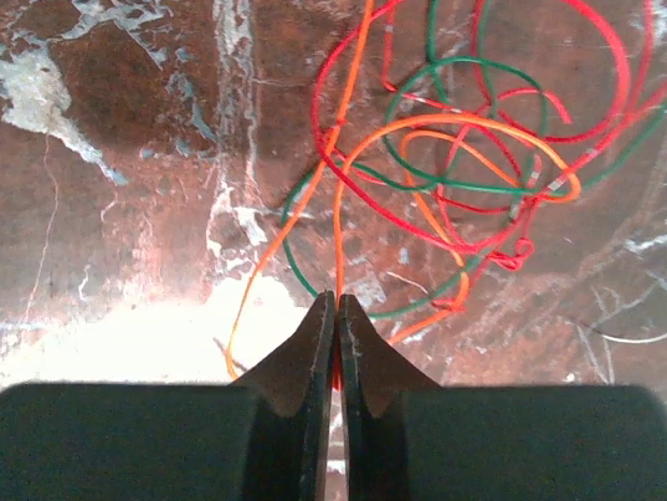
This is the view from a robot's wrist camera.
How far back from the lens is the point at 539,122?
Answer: around 22.6cm
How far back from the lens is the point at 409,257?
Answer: around 22.3cm
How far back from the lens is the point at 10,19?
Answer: around 11.6cm
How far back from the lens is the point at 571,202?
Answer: around 26.7cm
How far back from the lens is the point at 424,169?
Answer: around 20.3cm
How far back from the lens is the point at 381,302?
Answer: around 22.8cm
